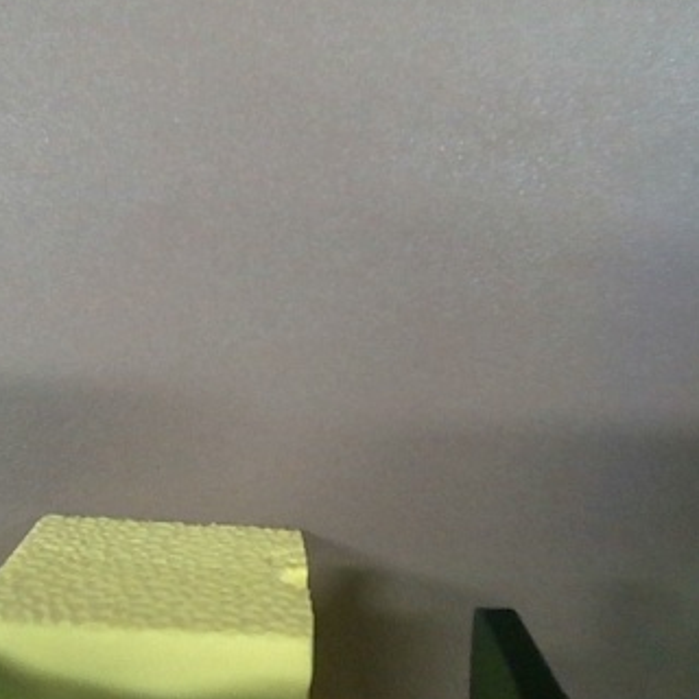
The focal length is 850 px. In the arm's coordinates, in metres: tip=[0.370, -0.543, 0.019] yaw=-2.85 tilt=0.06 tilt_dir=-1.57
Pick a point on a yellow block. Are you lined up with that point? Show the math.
Yellow block: at (145, 682)
Going straight down, the gripper lands at: (224, 650)
Gap right in the image ≈ -0.011 m
Gap up in the image ≈ 0.009 m (measured parallel to the ground, though from here the point appears below the landing spot)
Image right, in the arm's axes = (cos(yaw), sin(yaw)) = (cos(-2.85), sin(-2.85)) = (-0.958, -0.287)
Image up, in the arm's axes = (-sin(yaw), cos(yaw)) = (0.287, -0.958)
Move = gap right × image right + gap up × image up = -0.011 × (-0.958, -0.287) + 0.009 × (0.287, -0.958) = (0.013, -0.005) m
Goal = tip + move = (0.370, -0.543) + (0.013, -0.005) = (0.383, -0.548) m
Distance to move = √(0.013² + (-0.005)²) = 0.014 m
Lined up (within 0.02 m)? 0.014 < 0.02, so yes
